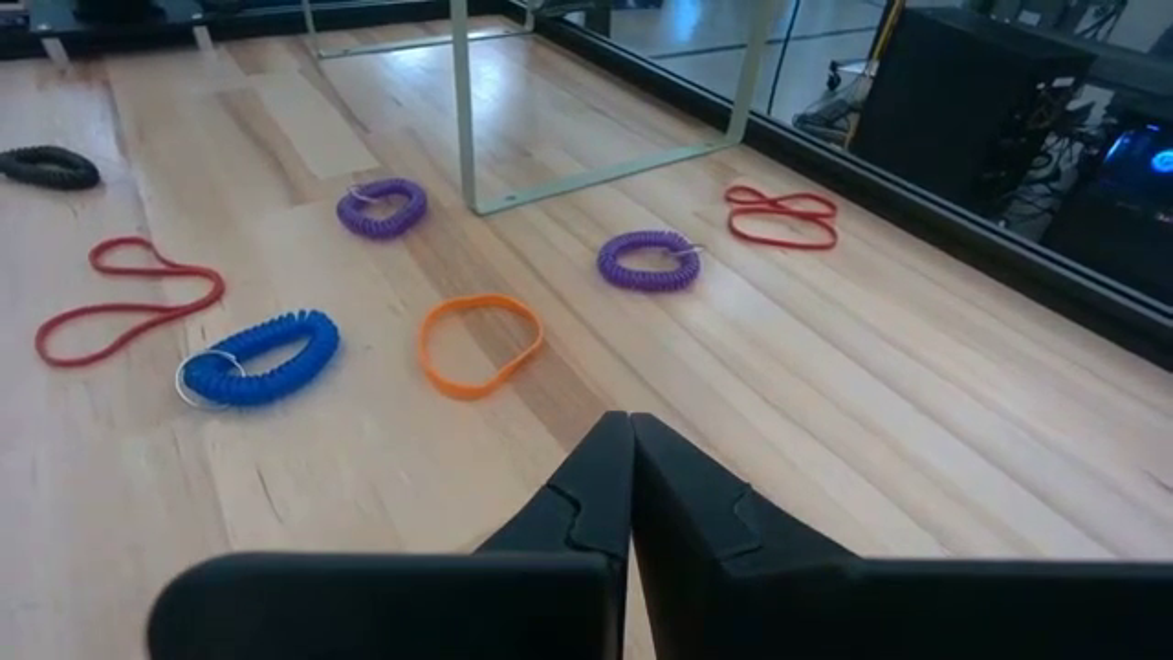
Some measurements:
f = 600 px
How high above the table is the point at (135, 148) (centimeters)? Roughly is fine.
0
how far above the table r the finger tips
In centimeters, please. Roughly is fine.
10
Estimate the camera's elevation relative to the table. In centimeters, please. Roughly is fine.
18
